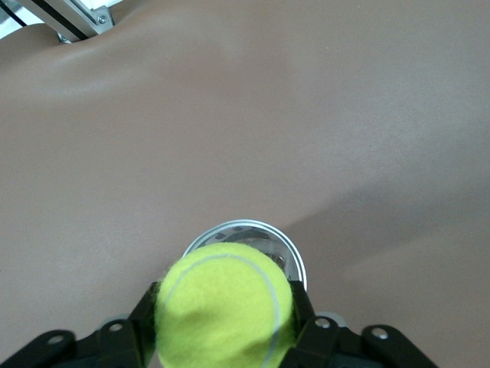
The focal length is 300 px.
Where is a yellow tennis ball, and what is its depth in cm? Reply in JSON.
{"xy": [223, 306], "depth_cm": 11.3}
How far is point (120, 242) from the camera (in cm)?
38.9
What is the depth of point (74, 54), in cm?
40.8
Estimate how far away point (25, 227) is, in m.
0.404
